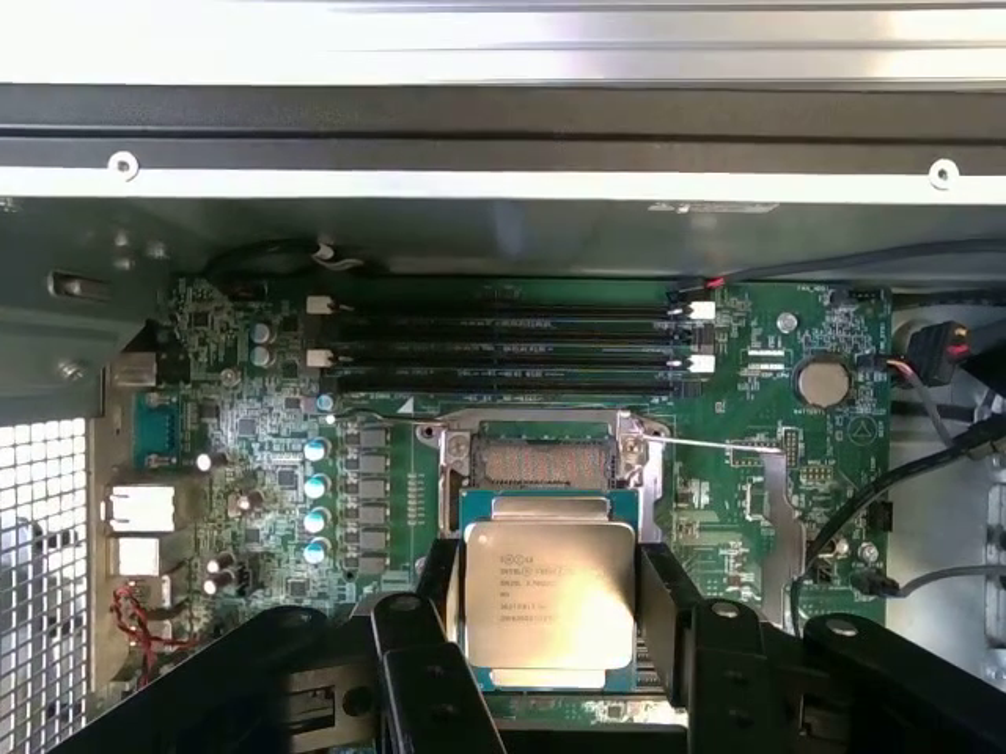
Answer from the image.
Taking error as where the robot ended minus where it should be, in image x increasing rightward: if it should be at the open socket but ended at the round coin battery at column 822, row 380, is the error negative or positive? positive
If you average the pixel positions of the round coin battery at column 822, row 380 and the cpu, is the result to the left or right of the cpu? right
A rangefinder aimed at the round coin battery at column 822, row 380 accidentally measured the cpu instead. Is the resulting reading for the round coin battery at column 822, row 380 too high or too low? too low
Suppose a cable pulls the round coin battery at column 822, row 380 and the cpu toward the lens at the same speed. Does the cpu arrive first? yes
